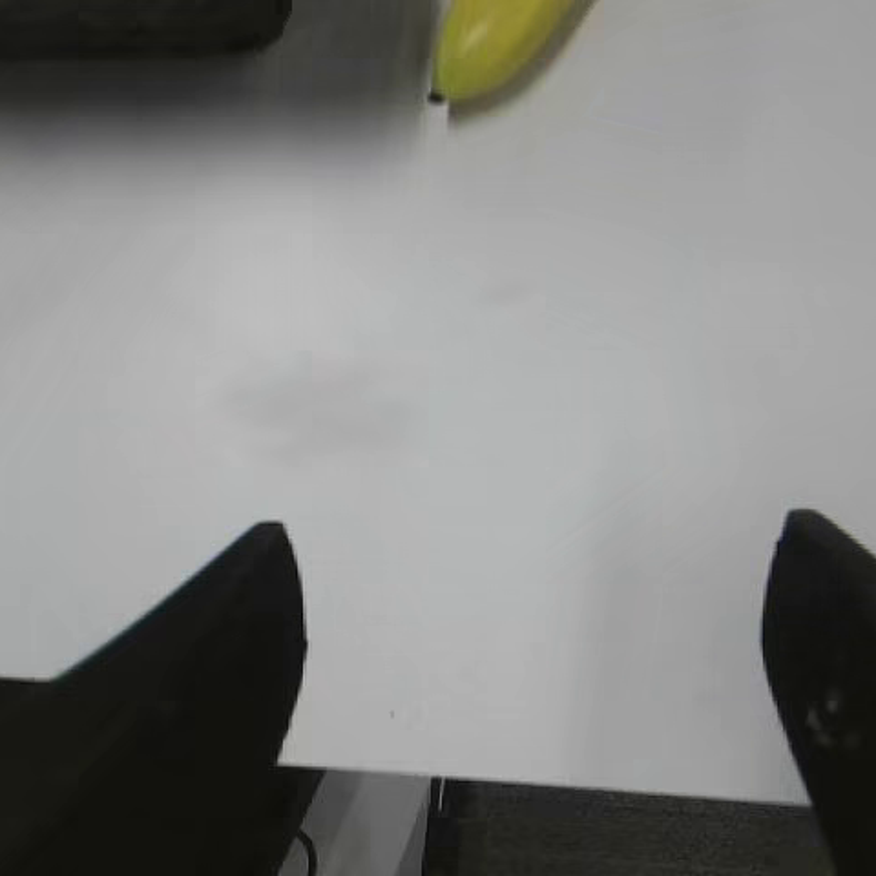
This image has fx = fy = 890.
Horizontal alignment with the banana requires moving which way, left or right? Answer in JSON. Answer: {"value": "left"}
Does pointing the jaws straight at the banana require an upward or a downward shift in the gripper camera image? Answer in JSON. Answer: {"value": "up"}
